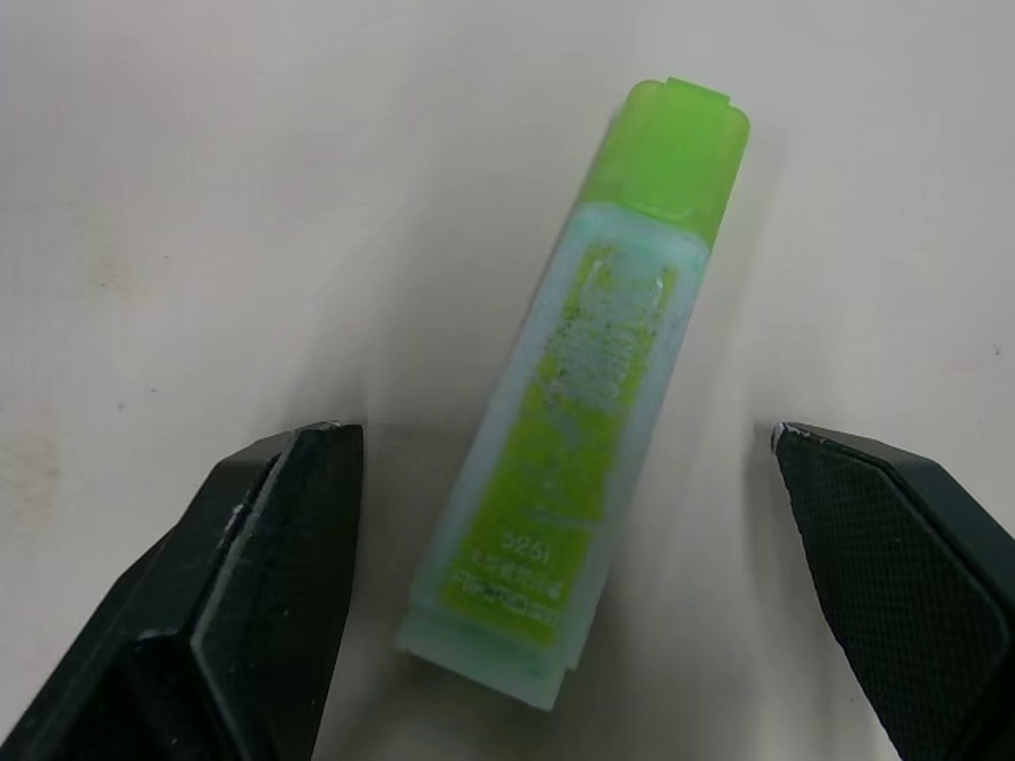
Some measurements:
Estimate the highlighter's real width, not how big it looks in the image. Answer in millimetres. 23 mm
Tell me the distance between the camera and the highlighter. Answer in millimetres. 94 mm
